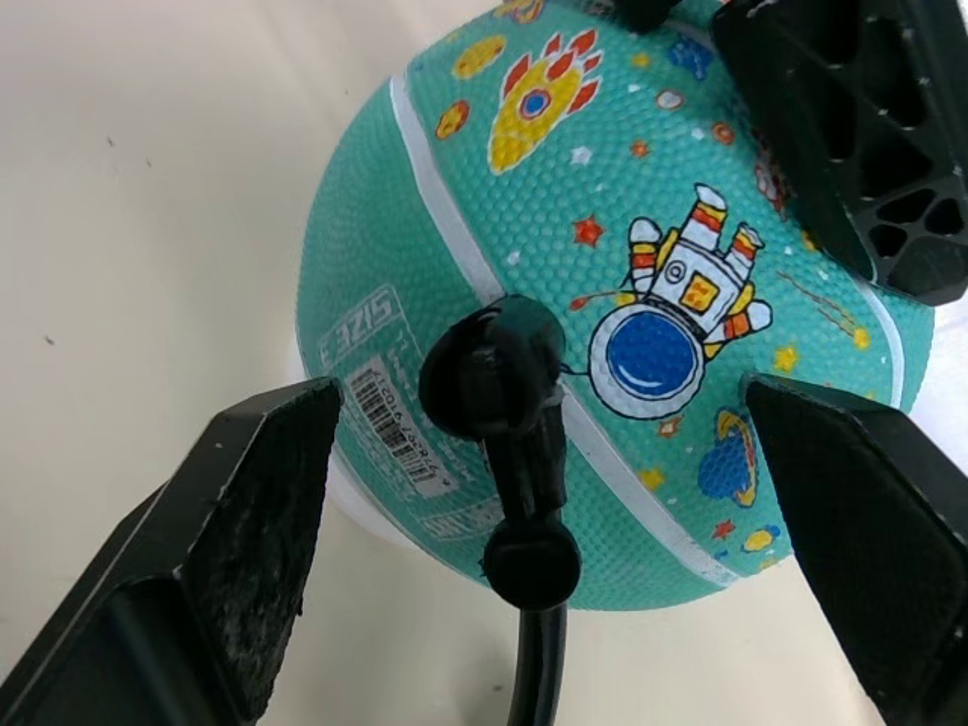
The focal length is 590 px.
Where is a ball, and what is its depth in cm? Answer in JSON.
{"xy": [566, 159], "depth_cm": 9.9}
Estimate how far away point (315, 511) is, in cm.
9.1
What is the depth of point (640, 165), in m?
0.10
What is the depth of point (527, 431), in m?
0.08
